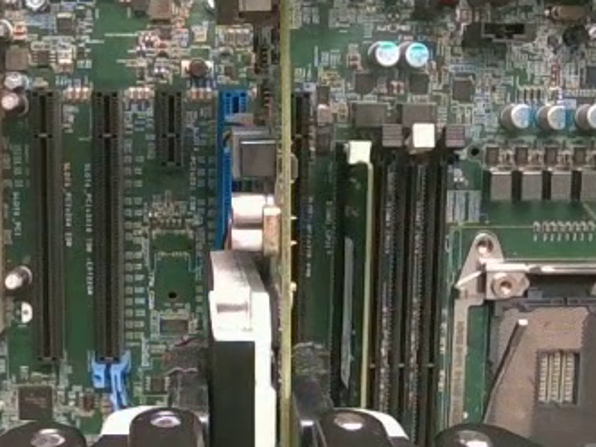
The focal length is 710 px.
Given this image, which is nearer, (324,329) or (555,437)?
(324,329)

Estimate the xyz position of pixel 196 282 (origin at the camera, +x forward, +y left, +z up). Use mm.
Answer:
(243, 35, -20)

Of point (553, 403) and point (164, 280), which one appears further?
point (553, 403)

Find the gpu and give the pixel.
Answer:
(239, 345)

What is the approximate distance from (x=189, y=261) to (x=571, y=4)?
0.156m

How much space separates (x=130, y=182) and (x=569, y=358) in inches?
6.58

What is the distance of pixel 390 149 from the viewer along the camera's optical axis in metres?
0.228

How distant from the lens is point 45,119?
0.705ft

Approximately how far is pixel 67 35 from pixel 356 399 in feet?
0.514

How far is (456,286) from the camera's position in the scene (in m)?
0.256

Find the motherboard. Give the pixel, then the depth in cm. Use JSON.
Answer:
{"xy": [148, 164], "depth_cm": 23.2}

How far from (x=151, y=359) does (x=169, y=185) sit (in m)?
0.061

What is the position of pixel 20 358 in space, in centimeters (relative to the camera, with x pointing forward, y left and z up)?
(23.7, 9.5, -4.7)

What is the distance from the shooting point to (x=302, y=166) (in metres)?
0.238

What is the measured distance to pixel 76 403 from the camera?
0.243 meters

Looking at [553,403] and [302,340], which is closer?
[302,340]

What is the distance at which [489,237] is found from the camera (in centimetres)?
25.5

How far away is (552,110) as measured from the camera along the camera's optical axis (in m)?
0.243

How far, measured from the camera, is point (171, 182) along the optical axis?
0.235 metres
